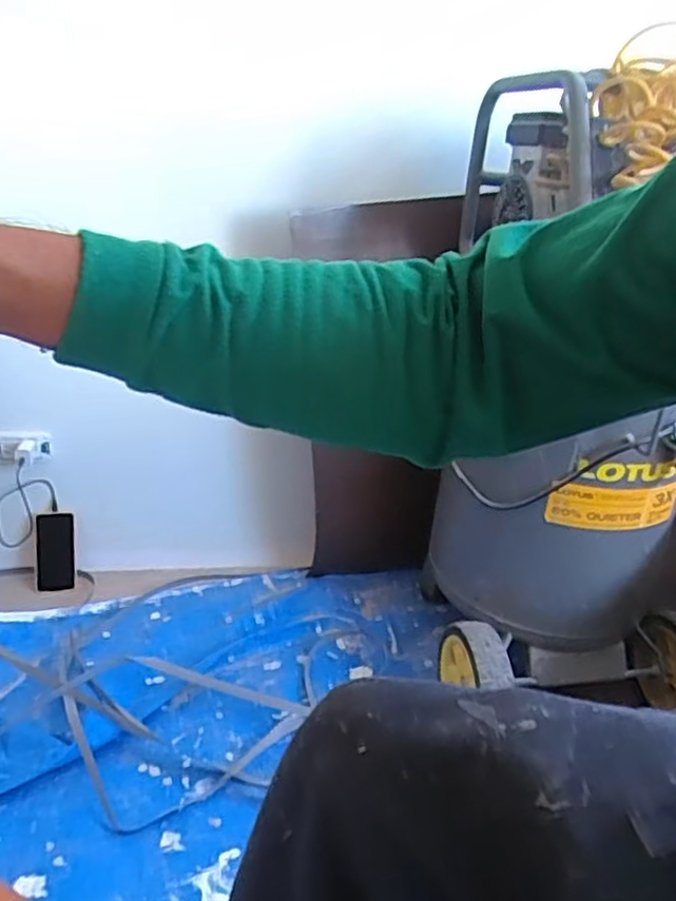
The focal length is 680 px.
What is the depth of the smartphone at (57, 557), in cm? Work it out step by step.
Edges: (54, 511), (55, 592)
Real size across the line of sight ≈ 16.4 cm
Apparent size = √((55 − 54)² + (592 − 511)²) = 81 px
Distance = focal length × real size / apparent size = 680 × 16.4 / 81 = 137.7 cm
